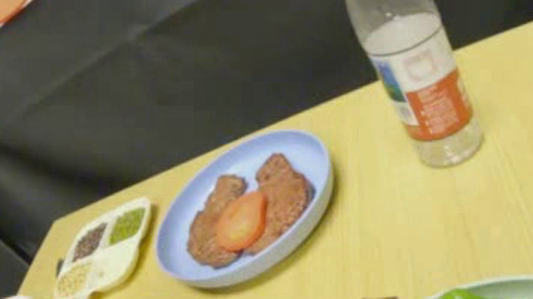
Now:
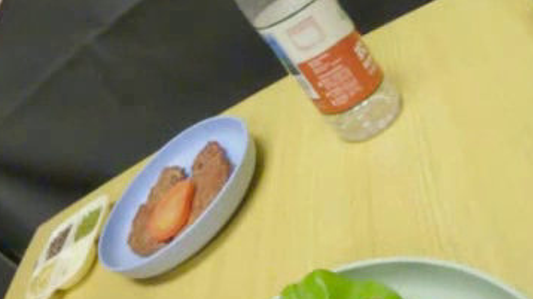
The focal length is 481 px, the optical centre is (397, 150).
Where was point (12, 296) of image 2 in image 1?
[27, 292]
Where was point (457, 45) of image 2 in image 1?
[528, 82]
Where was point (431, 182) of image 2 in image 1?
[523, 210]
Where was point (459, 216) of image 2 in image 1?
out of view
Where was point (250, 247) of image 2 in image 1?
[337, 263]
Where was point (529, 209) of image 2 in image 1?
out of view
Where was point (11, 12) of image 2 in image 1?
out of view
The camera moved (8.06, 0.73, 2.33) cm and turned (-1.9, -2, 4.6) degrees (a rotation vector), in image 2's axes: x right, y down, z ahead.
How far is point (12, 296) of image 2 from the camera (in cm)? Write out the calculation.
In image 1: (27, 292)
Lens distortion: too large to triangulate
Depth by eye ~ 50.0 cm
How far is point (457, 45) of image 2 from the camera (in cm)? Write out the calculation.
In image 1: (528, 82)
Lens distortion: too large to triangulate
Depth by eye ~ 41.0 cm
